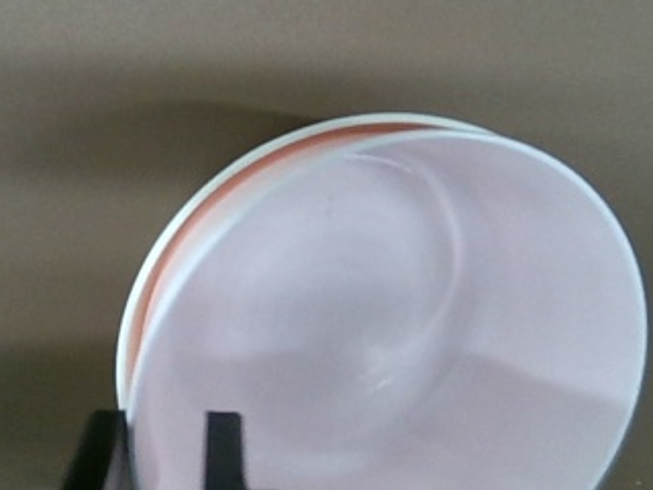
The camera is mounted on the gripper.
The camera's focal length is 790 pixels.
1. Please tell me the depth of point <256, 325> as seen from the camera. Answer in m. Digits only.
0.215
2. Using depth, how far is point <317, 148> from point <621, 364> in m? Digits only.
0.086
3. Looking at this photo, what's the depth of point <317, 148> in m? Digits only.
0.176
